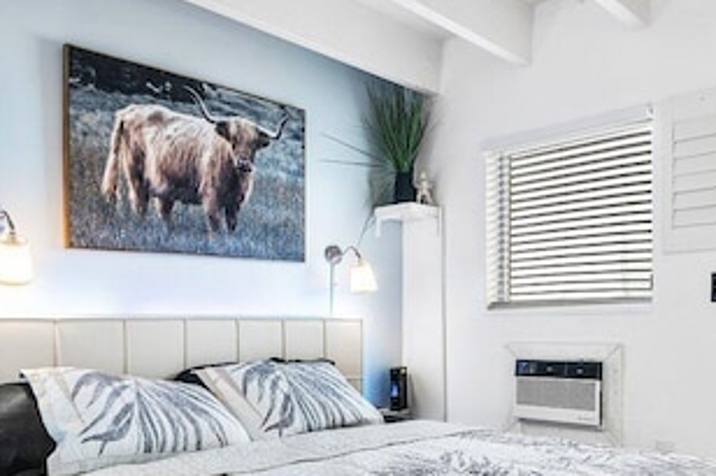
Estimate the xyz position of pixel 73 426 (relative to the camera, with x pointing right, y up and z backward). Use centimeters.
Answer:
(-86, -58, -207)

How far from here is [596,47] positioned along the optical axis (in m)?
3.31

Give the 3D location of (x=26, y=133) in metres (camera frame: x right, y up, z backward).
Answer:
(-1.24, 0.38, -2.70)

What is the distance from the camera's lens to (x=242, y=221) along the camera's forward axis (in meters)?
3.31

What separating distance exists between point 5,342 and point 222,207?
112 centimetres

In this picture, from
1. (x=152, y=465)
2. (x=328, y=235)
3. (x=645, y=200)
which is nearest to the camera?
(x=152, y=465)

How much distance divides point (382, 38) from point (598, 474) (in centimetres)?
259

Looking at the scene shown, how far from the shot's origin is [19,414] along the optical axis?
81.5 inches

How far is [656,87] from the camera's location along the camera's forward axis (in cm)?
307

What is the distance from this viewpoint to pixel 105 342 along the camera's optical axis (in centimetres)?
269

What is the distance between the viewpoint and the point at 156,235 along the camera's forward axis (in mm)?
3009

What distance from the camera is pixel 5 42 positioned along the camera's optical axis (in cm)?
267

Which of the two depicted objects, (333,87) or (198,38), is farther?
(333,87)

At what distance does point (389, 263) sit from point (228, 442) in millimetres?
1941

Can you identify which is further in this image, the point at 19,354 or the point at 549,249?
the point at 549,249

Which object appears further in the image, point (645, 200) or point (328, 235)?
point (328, 235)

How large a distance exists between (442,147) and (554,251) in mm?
944

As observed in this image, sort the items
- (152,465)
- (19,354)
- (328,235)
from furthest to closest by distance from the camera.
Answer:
(328,235)
(19,354)
(152,465)

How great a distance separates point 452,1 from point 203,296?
5.73ft

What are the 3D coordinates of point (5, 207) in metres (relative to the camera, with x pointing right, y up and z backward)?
(-1.30, 0.10, -2.63)

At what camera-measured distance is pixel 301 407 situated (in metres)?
2.60

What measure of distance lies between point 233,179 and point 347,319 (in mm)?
933

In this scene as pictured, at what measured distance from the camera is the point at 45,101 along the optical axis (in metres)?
2.76
